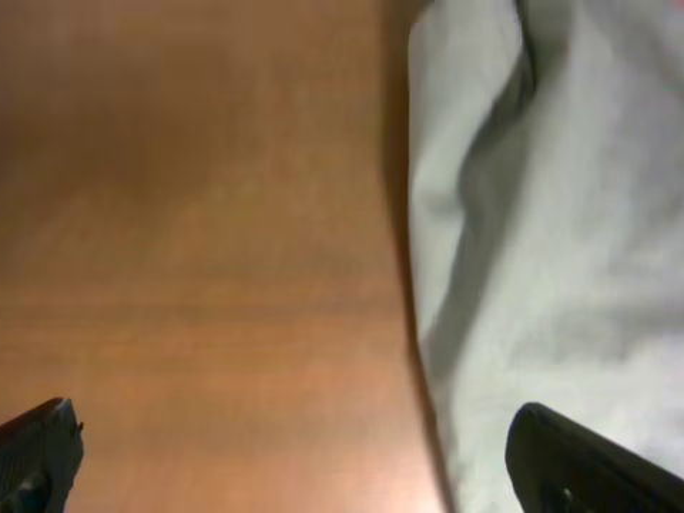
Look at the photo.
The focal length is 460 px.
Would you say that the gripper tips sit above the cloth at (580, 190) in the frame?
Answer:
nope
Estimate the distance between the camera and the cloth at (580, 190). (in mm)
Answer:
226 millimetres
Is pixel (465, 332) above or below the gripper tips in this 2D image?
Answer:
above
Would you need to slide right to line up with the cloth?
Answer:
yep
